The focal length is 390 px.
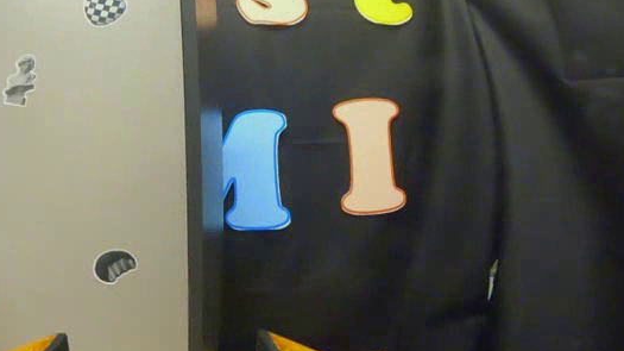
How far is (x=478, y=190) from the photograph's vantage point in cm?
86.8

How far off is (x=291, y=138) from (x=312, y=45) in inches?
10.59

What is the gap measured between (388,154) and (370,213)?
16.5 centimetres

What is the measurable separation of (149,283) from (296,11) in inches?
32.51

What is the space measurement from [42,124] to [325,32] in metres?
0.77

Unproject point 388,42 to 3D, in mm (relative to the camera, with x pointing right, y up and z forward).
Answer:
(226, 383, 942)

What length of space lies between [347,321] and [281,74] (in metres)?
0.70

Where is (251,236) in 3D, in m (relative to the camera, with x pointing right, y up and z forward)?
(-0.133, -0.155, 0.840)

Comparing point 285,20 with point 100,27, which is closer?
point 100,27

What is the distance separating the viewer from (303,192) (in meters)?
0.88

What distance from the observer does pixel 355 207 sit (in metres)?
0.91

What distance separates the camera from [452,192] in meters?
0.90

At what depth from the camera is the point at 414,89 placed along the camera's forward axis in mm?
947

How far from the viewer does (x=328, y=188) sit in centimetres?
89.1

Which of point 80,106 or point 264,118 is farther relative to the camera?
point 264,118

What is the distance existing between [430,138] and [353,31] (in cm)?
35.5

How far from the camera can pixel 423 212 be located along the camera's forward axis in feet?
3.06

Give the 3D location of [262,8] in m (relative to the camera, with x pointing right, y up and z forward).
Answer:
(-0.092, 0.469, 0.869)

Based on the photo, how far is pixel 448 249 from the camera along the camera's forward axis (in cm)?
88.4

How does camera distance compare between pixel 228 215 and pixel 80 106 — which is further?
pixel 228 215

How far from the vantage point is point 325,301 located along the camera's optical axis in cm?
89.0
